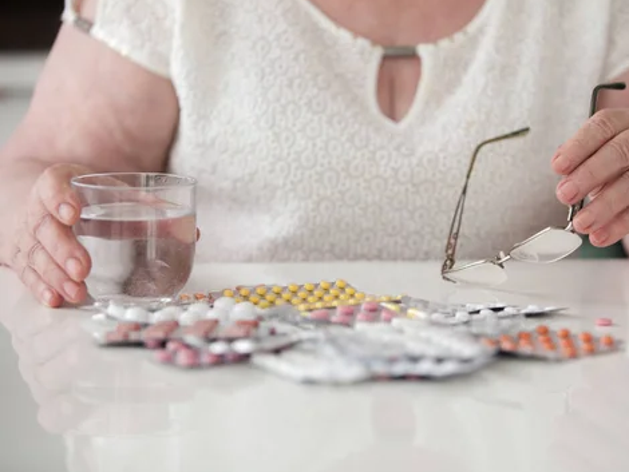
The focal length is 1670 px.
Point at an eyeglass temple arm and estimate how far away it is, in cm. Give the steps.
Position in the image: (462, 198)
Edge pixels: (440, 269), (503, 134)
Apparent size = √((503 − 440)² + (269 − 134)²) = 149 px
True size ≈ 10.3 cm
Distance from the camera = focal length × true size ÷ apparent size = 1670 × 10.3 ÷ 149 = 115.4 cm
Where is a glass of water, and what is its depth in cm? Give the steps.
Position in the image: (137, 236)
Edge pixels: (131, 173), (143, 306)
Apparent size = √((143 − 131)² + (306 − 173)²) = 134 px
True size ≈ 7.5 cm
Distance from the camera = focal length × true size ÷ apparent size = 1670 × 7.5 ÷ 134 = 93.5 cm
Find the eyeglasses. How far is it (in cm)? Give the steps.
Position in the image: (523, 249)
Edge pixels: (470, 281), (622, 83)
Apparent size = √((622 − 470)² + (281 − 83)²) = 250 px
True size ≈ 15.2 cm
Distance from the camera = focal length × true size ÷ apparent size = 1670 × 15.2 ÷ 250 = 101.5 cm
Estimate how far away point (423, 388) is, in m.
0.810
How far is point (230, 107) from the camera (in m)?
1.226
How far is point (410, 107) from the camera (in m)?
1.241
